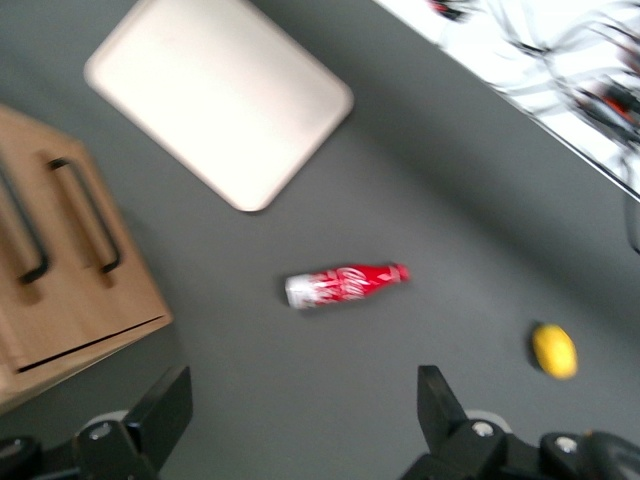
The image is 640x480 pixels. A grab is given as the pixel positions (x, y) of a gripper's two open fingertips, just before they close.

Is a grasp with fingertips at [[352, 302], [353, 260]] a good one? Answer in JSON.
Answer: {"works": true}

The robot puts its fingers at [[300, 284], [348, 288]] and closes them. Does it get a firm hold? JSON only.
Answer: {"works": false, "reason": "too_narrow"}

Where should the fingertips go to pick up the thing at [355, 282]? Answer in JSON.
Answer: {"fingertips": [[344, 260], [351, 303]]}

